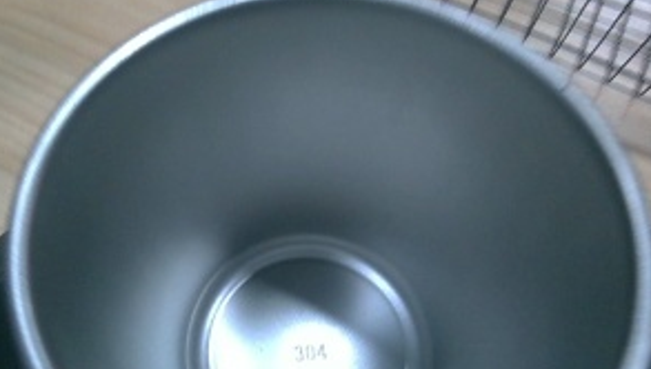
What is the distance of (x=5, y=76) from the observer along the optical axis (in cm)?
21.1

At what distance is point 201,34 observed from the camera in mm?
74

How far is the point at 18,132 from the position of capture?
0.639ft

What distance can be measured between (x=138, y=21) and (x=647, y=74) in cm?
23.2

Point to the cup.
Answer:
(307, 156)

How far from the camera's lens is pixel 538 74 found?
7.1 centimetres

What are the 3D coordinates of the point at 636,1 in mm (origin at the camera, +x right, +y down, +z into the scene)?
(147, -87, 247)

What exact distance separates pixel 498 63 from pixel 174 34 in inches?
1.90

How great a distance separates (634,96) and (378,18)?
0.604ft

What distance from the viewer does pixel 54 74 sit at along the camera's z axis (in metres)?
0.213

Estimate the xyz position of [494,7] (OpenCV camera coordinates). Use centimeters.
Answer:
(8.0, -8.5, 24.2)

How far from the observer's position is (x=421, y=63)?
8.0cm

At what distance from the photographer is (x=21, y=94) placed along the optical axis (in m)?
0.206

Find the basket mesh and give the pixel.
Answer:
(587, 10)

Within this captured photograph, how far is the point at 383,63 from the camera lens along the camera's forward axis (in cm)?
8.3
